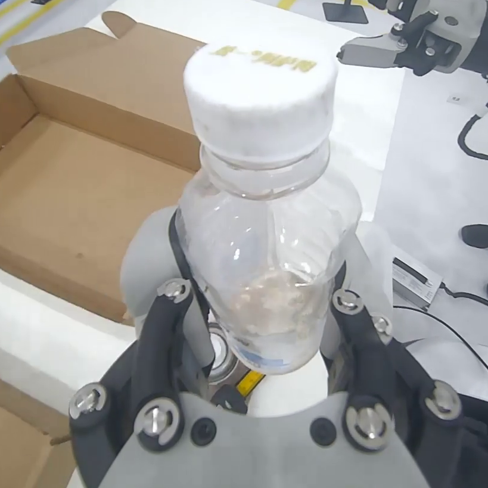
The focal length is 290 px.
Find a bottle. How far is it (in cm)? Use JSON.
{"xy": [264, 220], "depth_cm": 8.7}
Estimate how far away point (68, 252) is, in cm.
32.3
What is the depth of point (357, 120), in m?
0.460
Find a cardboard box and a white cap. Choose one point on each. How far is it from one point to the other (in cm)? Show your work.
Cardboard box: pixel (44, 181), depth ≈ 36.0 cm
White cap: pixel (259, 106), depth ≈ 6.1 cm
Gap across the image ≈ 28.4 cm
Depth gap = 36.0 - 6.1 = 29.9 cm
Straight-line distance = √(gap across the image² + depth gap²) = √(28.4² + 29.9²) = 41.2 cm
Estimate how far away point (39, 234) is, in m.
0.329
